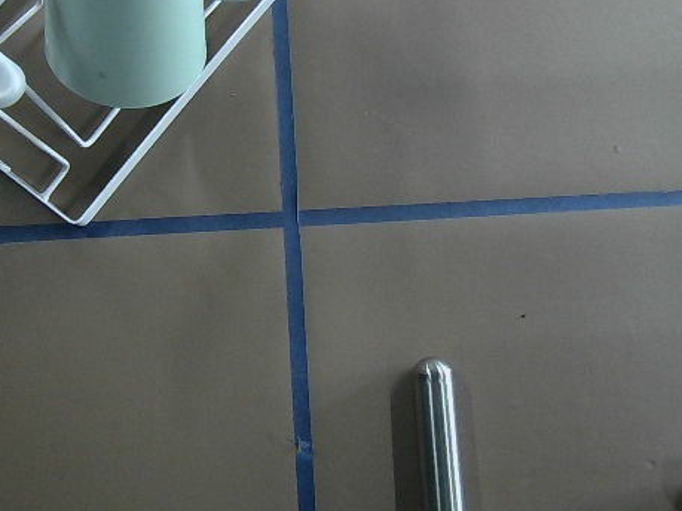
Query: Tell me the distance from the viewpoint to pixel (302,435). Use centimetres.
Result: About 40.6 cm
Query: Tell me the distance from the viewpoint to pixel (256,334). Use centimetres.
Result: About 40.9 cm
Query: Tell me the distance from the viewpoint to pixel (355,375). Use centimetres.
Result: About 41.1 cm
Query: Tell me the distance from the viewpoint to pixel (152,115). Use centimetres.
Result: About 41.3 cm
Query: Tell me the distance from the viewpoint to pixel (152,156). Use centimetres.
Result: About 41.2 cm
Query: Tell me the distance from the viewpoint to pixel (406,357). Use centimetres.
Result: About 41.4 cm
